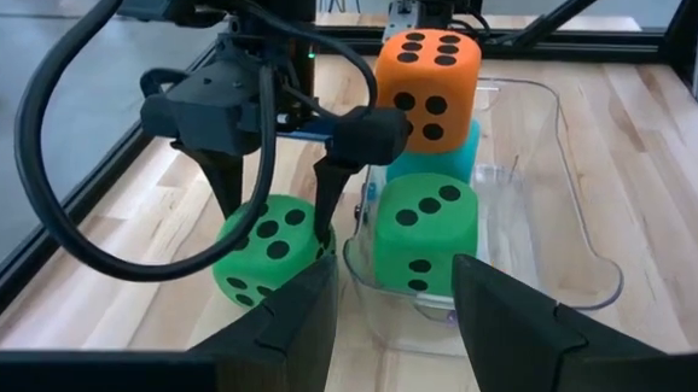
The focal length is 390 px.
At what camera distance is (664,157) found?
17.20 inches

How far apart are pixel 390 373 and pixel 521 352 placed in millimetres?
251

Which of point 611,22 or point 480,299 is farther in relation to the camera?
point 611,22

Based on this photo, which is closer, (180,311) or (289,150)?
(180,311)

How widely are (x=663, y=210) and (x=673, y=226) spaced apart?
2.1cm

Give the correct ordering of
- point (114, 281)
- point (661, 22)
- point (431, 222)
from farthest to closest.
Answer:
point (661, 22) → point (114, 281) → point (431, 222)

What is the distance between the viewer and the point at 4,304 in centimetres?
36.3

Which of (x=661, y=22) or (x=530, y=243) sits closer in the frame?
(x=530, y=243)

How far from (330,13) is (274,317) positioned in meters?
0.80

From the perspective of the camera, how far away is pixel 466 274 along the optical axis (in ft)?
0.31

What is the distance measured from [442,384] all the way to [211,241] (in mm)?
257

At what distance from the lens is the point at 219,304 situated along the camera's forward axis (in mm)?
350

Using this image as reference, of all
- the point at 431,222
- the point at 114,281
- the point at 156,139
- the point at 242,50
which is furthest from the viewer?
the point at 156,139

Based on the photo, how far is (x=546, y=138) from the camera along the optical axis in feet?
1.57

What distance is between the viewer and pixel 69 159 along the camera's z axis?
2.11 meters

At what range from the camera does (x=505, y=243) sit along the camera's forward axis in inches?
14.67

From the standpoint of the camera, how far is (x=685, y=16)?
535mm

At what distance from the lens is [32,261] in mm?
389

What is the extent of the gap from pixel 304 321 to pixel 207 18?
0.22 meters

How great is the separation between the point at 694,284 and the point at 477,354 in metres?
0.36

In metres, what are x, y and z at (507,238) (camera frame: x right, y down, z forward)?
(0.155, 0.041, 0.376)

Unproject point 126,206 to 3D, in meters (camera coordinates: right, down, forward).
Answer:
(-0.252, 0.012, 0.448)

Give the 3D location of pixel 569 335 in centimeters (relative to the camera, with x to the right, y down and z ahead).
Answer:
(3.6, 2.3, 6.1)
